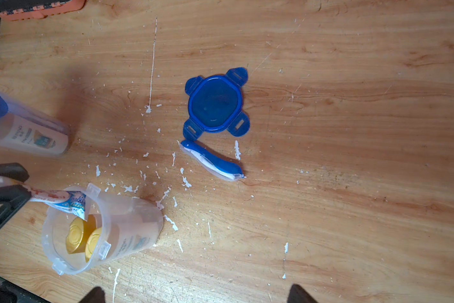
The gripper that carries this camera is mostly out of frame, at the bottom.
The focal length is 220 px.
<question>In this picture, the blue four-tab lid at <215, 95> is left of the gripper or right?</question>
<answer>Right, I think.</answer>
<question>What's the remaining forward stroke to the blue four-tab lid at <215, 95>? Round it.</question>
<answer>Something like 0.29 m.</answer>
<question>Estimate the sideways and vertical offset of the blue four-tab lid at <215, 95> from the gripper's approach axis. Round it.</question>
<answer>Shift 0.03 m to the right and 0.04 m up.</answer>
